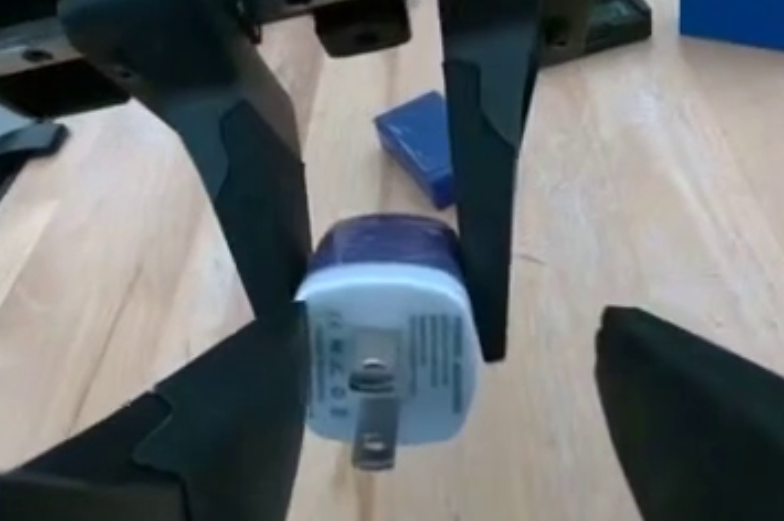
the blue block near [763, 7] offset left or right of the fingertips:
right 160 mm
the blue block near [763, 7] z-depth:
315 mm
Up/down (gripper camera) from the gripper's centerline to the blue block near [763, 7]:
up
